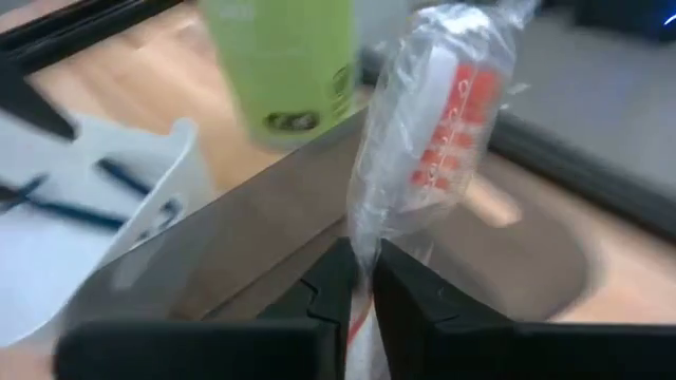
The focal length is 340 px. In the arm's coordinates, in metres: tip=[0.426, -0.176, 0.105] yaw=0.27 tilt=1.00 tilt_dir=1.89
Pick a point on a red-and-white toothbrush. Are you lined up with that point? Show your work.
Red-and-white toothbrush: pixel (444, 96)
Going straight down, the gripper lands at: (369, 249)
Gap right in the image ~ 0.020 m
Gap up in the image ~ 0.019 m
Image right, in the arm's axes = (cos(yaw), sin(yaw)) = (cos(0.27), sin(0.27)) = (0.964, 0.267)
Image up, in the arm's axes = (-sin(yaw), cos(yaw)) = (-0.267, 0.964)
Move = gap right * image right + gap up * image up = 0.020 * (0.964, 0.267) + 0.019 * (-0.267, 0.964) = (0.014, 0.024) m
Goal = tip + move = (0.426, -0.176) + (0.014, 0.024) = (0.440, -0.152) m
Length of the move = sqrt(0.014**2 + 0.024**2) = 0.028 m
Lined up (within 0.02 m)? 0.028 >= 0.02, so no
